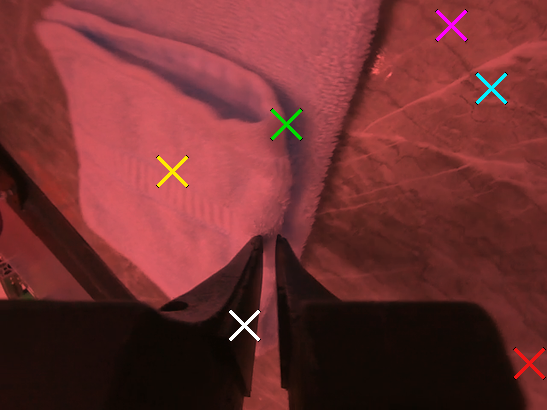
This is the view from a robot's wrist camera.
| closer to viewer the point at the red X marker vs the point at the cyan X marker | The point at the cyan X marker. |
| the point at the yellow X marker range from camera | 17.7 cm. |
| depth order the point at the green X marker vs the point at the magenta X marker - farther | The point at the green X marker. |
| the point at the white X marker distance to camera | 9.7 cm. |
